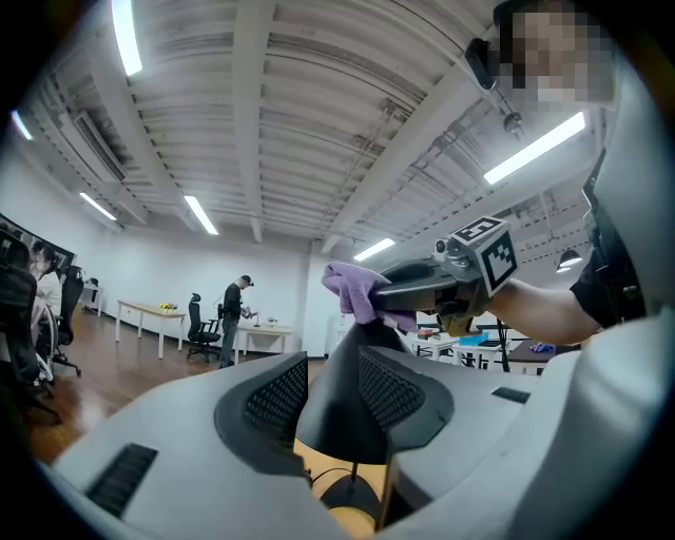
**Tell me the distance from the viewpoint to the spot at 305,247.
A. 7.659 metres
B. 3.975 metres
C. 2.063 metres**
B

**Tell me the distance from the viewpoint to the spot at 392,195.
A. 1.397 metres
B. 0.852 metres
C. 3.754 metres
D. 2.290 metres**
D

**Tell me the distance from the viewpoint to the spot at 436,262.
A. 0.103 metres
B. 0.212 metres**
B

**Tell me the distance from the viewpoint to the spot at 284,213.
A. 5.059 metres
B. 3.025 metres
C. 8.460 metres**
B

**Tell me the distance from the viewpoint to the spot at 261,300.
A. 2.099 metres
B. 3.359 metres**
B

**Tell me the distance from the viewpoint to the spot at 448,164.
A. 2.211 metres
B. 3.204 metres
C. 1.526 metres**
C

